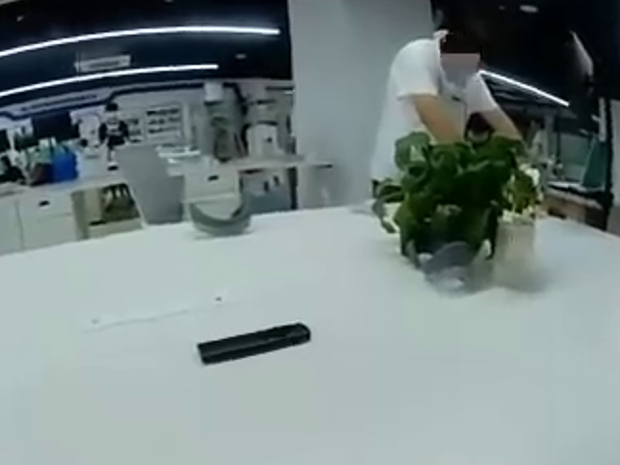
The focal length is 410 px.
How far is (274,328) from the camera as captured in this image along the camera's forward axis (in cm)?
54.2

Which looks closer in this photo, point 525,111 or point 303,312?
point 303,312

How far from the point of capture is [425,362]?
0.484 meters

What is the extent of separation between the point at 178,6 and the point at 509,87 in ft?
13.691

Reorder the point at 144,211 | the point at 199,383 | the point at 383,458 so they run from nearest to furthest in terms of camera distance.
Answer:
the point at 383,458 → the point at 199,383 → the point at 144,211

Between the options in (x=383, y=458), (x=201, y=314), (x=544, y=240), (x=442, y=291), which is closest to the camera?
(x=383, y=458)

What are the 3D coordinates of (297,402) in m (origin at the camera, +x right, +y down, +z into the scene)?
(-0.009, 0.179, 0.402)

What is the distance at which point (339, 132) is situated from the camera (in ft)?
10.457

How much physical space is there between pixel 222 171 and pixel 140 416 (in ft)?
8.353

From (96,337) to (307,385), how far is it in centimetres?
31.6

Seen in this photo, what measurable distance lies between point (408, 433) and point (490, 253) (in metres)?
0.526

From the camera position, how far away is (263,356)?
0.487 m

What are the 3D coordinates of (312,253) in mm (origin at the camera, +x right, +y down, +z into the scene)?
(7, 47, 906)

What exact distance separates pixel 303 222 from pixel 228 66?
15.612 feet

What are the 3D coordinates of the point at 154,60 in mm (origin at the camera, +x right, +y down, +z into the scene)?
(-1939, -2389, 4794)

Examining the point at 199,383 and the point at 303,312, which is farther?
the point at 303,312

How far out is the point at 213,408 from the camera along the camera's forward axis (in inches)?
15.07

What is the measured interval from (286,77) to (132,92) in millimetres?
2119

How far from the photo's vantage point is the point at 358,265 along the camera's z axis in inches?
33.10

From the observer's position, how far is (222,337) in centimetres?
51.0

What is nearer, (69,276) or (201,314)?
(201,314)

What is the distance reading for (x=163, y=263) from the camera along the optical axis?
0.828 metres

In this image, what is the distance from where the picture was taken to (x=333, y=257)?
883mm
